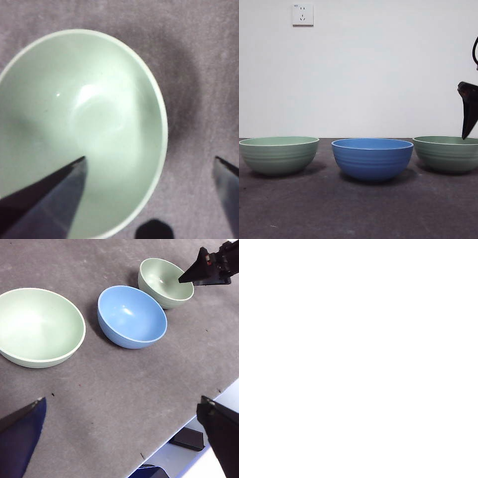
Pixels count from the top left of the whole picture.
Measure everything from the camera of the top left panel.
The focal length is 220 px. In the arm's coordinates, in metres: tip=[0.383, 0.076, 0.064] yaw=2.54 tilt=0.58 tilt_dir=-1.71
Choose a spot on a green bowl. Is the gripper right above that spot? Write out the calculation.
Green bowl: at (77, 129)
Where the gripper would land: (155, 161)
Gap right in the image: about -0.085 m
Gap up in the image: about 0.025 m
Image right, in the arm's axes = (cos(yaw), sin(yaw)) = (cos(2.54), sin(2.54)) = (-0.824, 0.566)
Image up, in the arm's axes = (-sin(yaw), cos(yaw)) = (-0.566, -0.824)
Move = gap right * image right + gap up * image up = -0.085 * (-0.824, 0.566) + 0.025 * (-0.566, -0.824) = (0.056, -0.069) m
New position = tip + move = (0.383, 0.076) + (0.056, -0.069) = (0.439, 0.007) m
Length of the move = sqrt(0.056^2 + (-0.069)^2) = 0.089 m
Lined up (within 0.02 m)? 0.089 >= 0.02, so no
